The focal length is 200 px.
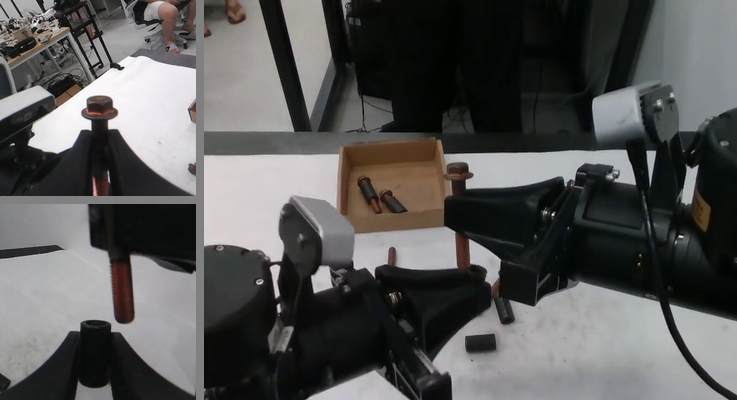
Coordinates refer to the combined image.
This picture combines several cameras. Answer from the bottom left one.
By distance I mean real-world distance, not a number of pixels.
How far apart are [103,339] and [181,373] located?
1.366 ft

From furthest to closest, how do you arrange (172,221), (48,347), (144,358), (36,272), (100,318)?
1. (36,272)
2. (100,318)
3. (144,358)
4. (48,347)
5. (172,221)

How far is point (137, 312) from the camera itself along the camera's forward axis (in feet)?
1.98

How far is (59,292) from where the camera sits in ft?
1.77

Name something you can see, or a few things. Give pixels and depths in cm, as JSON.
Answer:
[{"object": "black sleeve", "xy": [95, 355], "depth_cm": 10.6}]

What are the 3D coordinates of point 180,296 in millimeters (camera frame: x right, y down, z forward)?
(261, -18, 649)

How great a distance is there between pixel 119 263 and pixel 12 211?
928 mm

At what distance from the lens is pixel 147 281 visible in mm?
683

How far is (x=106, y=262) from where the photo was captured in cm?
72.9

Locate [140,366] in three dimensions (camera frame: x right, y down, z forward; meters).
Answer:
(0.017, 0.025, 0.083)

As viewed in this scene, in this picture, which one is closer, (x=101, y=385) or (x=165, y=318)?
(x=101, y=385)

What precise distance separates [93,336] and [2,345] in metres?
0.29

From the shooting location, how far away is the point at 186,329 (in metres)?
0.63

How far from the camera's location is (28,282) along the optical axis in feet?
1.73

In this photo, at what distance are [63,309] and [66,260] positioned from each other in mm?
309

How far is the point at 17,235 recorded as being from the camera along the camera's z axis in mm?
893

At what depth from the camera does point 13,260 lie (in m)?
0.60

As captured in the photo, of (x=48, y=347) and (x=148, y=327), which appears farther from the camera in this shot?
(x=148, y=327)
